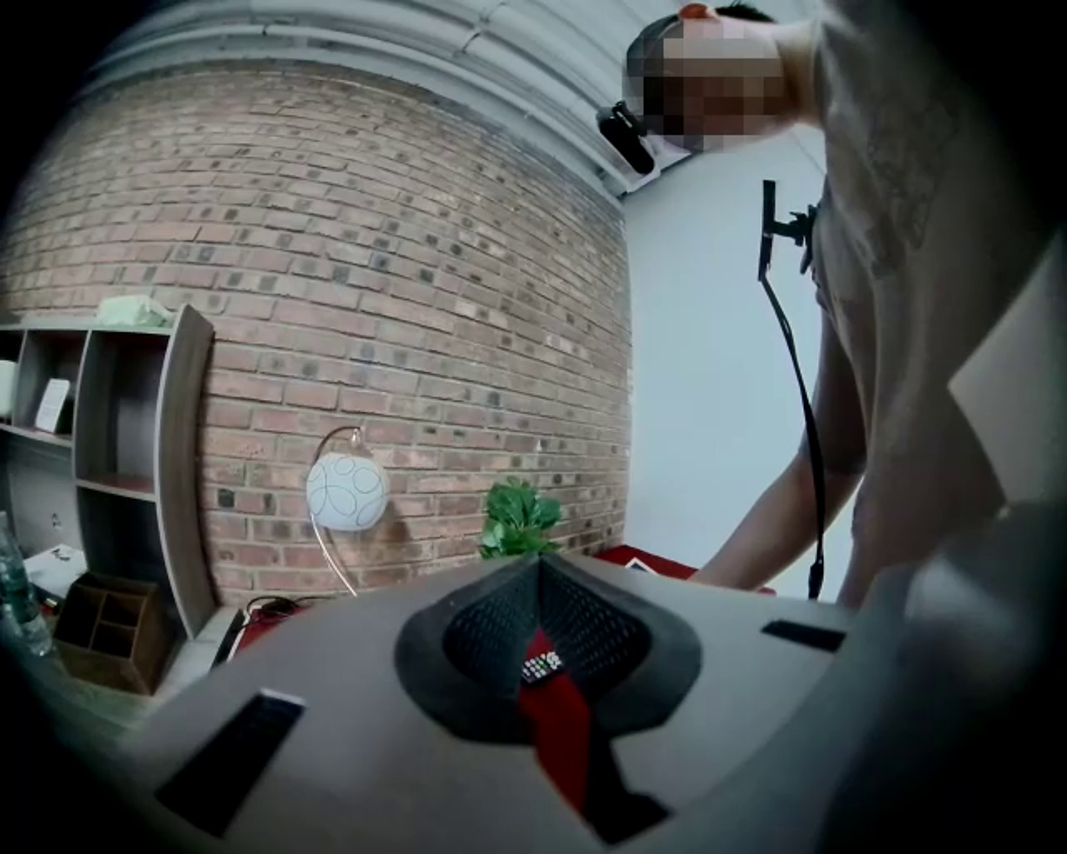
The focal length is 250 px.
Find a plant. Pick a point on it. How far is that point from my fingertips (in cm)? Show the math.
Where the fingertips would meet: pixel (549, 542), depth ≈ 11.0 cm
Plant: pixel (520, 517), depth ≈ 58.9 cm
Ahead = object depth - fingertip depth = 58.9 - 11.0 = 47.9 cm
Right of the fingertips ≈ -3.7 cm
Down from the fingertips ≈ 16.7 cm
Total distance = √(ahead² + right² + down²) = √(47.9² + (-3.7)² + 16.7²) = 50.9 cm
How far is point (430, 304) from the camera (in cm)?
59.6
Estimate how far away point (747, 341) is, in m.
0.771
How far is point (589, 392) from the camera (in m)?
0.952
